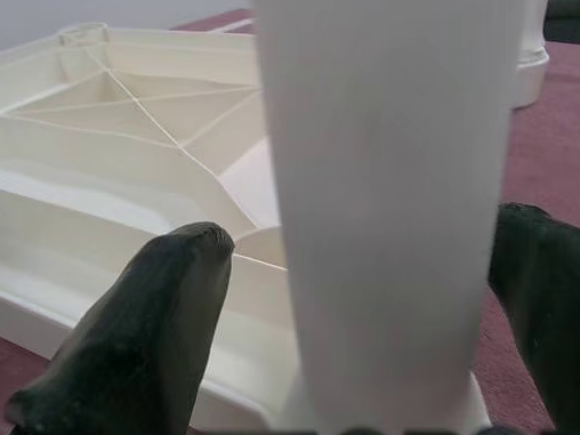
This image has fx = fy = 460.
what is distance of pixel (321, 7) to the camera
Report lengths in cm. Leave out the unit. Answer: 5.9
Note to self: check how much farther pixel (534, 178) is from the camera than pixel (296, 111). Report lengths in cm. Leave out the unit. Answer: 18.8
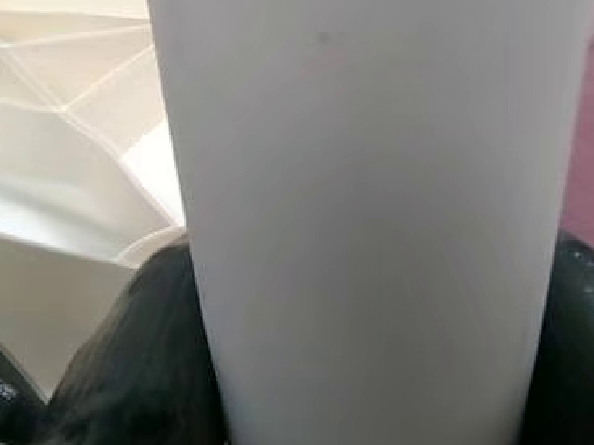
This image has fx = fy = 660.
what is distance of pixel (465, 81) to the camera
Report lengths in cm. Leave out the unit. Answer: 5.2
